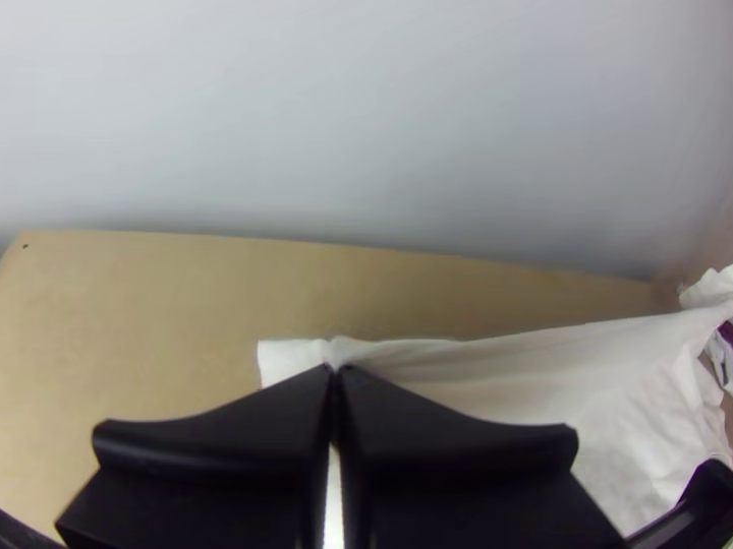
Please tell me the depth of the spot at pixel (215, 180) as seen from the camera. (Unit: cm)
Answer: 36.3 cm
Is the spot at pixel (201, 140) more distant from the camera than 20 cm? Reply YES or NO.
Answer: YES
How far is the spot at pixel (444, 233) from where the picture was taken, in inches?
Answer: 18.3 in
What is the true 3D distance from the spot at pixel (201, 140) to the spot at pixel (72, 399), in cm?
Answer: 28.8 cm
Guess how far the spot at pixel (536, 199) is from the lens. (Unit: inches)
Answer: 17.8 in
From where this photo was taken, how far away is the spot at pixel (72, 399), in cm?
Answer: 14.6 cm
